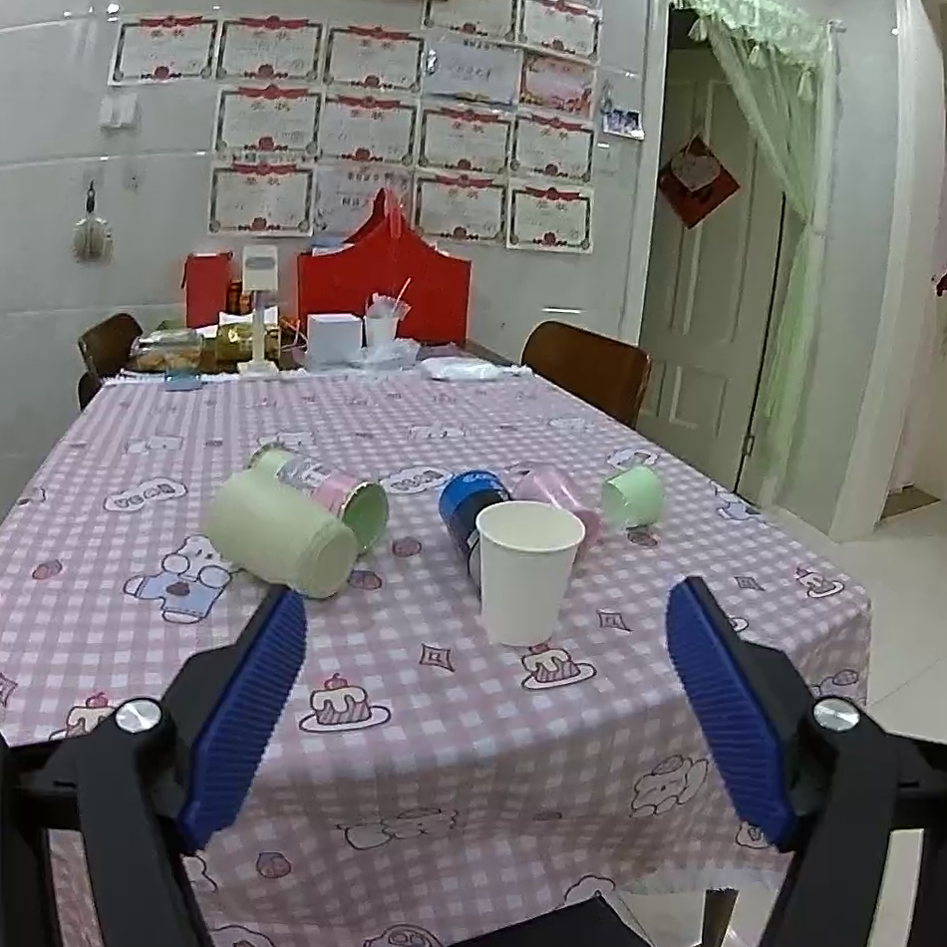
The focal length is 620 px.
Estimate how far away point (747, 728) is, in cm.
7.6
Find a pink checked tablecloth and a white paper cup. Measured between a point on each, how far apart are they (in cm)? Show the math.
Pink checked tablecloth: pixel (399, 723), depth ≈ 33.6 cm
White paper cup: pixel (525, 570), depth ≈ 39.0 cm
Gap in the image plane ≈ 11.4 cm
Depth gap = 39.0 − 33.6 = 5.4 cm
Straight-line distance = √(gap in the image plane² + depth gap²) = √(11.4² + 5.4²) = 12.6 cm
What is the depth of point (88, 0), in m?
1.045
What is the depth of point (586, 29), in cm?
155.9
